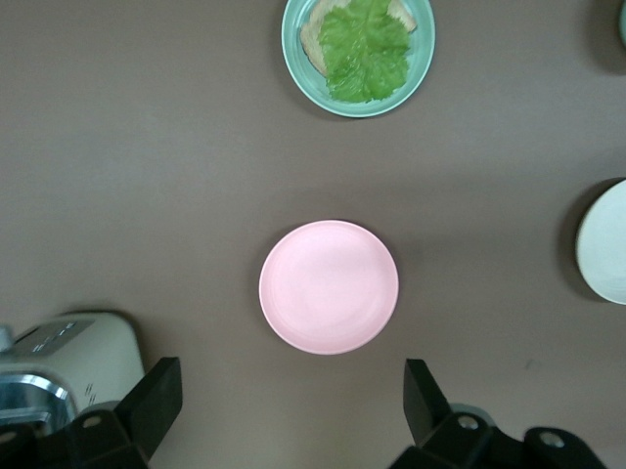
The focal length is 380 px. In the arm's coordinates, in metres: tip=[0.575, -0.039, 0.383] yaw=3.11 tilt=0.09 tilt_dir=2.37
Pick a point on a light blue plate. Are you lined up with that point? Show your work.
Light blue plate: at (309, 80)
Where the gripper would land: (291, 244)
Offset right in the picture ≈ 0.030 m
Offset up in the picture ≈ 0.221 m
Picture right, in the arm's axes = (cos(yaw), sin(yaw)) = (cos(3.11), sin(3.11)) = (-1.000, 0.032)
Picture up, in the arm's axes = (-sin(yaw), cos(yaw)) = (-0.032, -1.000)
Move = offset right * picture right + offset up * picture up = 0.030 * (-1.000, 0.032) + 0.221 * (-0.032, -1.000) = (-0.037, -0.220) m
Target = tip + move = (0.575, -0.039) + (-0.037, -0.220) = (0.538, -0.259) m
Length of the move = sqrt((-0.037)^2 + (-0.220)^2) = 0.223 m
Lined up (within 0.02 m)? 0.223 >= 0.02, so no
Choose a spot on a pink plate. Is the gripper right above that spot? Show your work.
Pink plate: at (329, 276)
Where the gripper would land: (291, 244)
Offset right in the picture ≈ 0.053 m
Offset up in the picture ≈ -0.051 m
Picture right, in the arm's axes = (cos(yaw), sin(yaw)) = (cos(3.11), sin(3.11)) = (-1.000, 0.032)
Picture up, in the arm's axes = (-sin(yaw), cos(yaw)) = (-0.032, -1.000)
Move = offset right * picture right + offset up * picture up = 0.053 * (-1.000, 0.032) + (-0.051) * (-0.032, -1.000) = (-0.051, 0.053) m
Target = tip + move = (0.575, -0.039) + (-0.051, 0.053) = (0.524, 0.014) m
Length of the move = sqrt((-0.051)^2 + 0.053^2) = 0.074 m
Lined up (within 0.02 m)? 0.074 >= 0.02, so no
